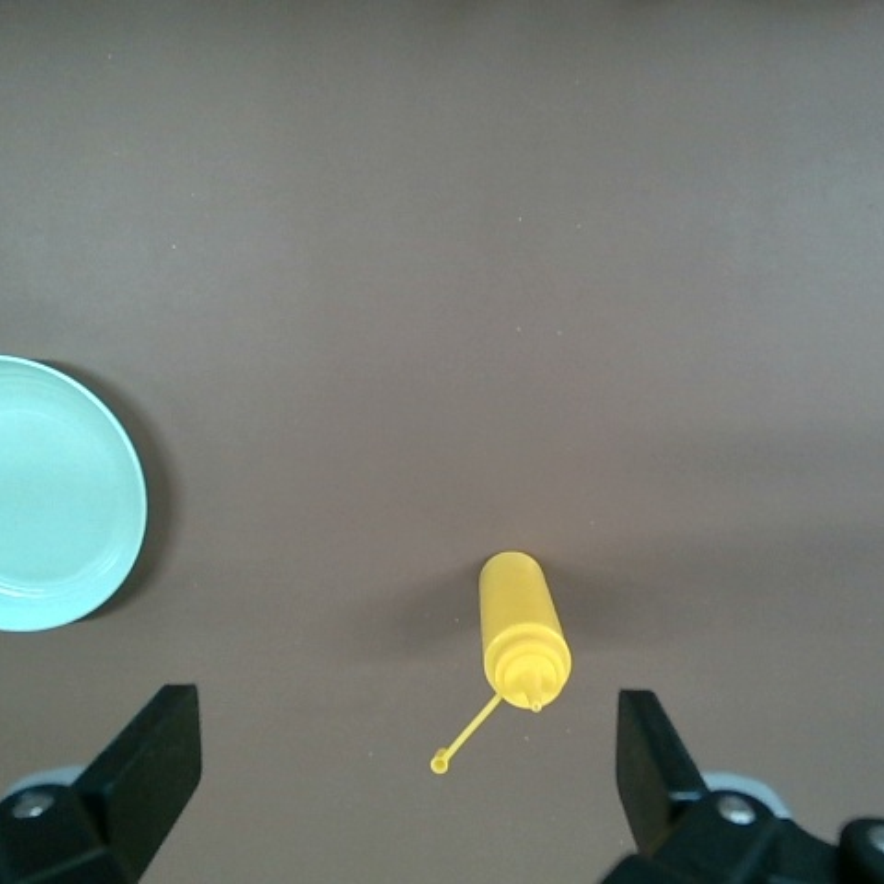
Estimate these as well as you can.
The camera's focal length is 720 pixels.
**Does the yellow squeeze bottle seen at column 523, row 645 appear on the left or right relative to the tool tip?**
right

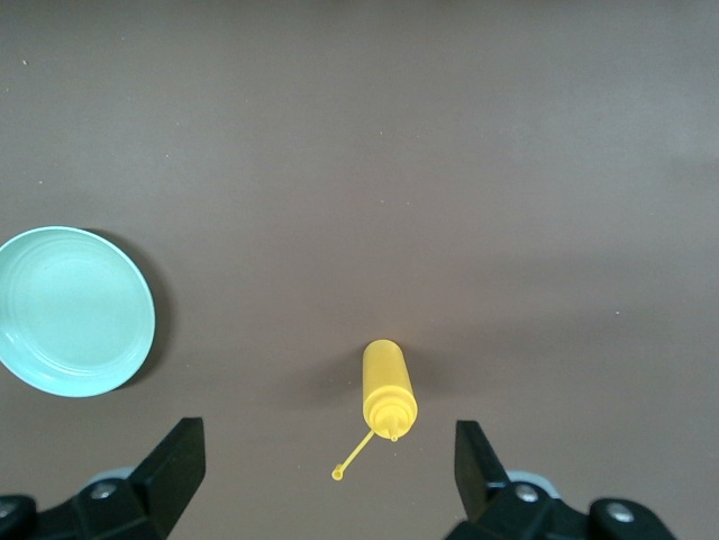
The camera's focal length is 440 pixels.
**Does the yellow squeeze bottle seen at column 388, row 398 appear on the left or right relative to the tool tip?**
right

